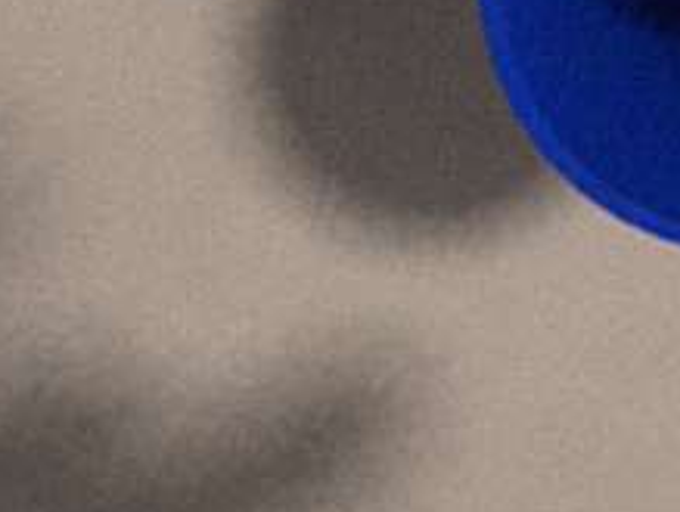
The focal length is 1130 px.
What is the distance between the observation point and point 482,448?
28.8 cm

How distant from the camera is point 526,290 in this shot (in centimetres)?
26.9

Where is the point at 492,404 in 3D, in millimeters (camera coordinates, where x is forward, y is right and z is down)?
(283, 38, 38)

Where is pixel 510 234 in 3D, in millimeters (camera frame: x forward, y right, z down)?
(264, 40, -5)

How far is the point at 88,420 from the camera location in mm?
295

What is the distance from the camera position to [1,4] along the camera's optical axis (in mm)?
254

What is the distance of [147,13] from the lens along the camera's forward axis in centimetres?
25.2

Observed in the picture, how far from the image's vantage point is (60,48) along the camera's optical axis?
257mm

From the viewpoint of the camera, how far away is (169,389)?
28.9 cm

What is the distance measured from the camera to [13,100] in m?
0.263

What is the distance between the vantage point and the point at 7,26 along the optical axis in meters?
0.256

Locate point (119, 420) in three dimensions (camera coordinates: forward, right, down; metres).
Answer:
(0.294, -0.055, 0.042)
